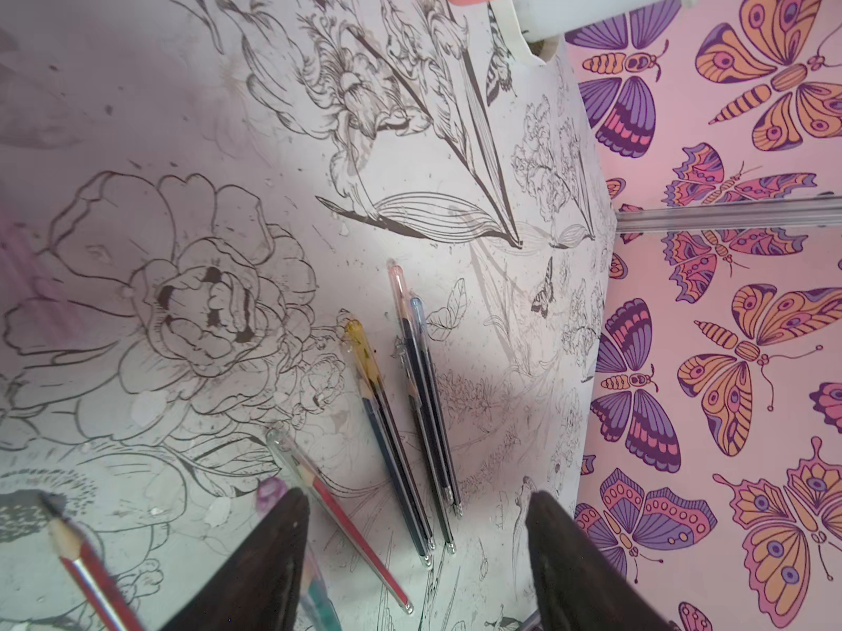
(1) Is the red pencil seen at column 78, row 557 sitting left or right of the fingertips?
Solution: left
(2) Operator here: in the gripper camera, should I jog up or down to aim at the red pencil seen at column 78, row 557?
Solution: down
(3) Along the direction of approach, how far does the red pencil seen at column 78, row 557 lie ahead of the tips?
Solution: approx. 0.9 cm
